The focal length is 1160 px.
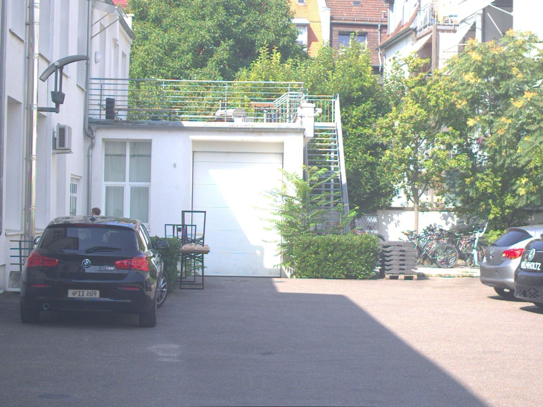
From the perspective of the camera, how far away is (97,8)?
3047cm

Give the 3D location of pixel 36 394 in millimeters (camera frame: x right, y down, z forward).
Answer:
(-1892, 1529, 9370)

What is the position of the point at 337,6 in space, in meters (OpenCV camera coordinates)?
(4.18, -12.51, 74.13)

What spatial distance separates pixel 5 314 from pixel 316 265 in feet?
43.9

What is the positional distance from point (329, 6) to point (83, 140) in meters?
49.8

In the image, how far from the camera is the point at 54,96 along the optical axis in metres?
24.4

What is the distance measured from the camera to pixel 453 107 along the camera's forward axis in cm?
3716

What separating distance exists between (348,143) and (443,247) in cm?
611

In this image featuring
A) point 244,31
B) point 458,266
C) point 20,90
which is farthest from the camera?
point 244,31

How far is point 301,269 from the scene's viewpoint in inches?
1209

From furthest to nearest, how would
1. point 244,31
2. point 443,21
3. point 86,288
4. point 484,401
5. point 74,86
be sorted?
point 244,31 → point 443,21 → point 74,86 → point 86,288 → point 484,401

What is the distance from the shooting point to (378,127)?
137 ft

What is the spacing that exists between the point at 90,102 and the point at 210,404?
21.1 metres

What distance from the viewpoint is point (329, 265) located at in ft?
94.3

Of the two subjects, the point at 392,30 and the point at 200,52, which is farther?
the point at 392,30

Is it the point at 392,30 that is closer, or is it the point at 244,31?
the point at 244,31

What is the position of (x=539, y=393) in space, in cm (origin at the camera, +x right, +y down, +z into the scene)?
(239, 168, 1036)

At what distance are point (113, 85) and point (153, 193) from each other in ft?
18.4

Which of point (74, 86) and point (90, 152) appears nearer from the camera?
point (74, 86)

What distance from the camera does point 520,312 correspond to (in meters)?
19.0

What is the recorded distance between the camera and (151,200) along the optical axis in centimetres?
3147

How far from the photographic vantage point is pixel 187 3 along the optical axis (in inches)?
2547

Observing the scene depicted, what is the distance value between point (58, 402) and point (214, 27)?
52026mm
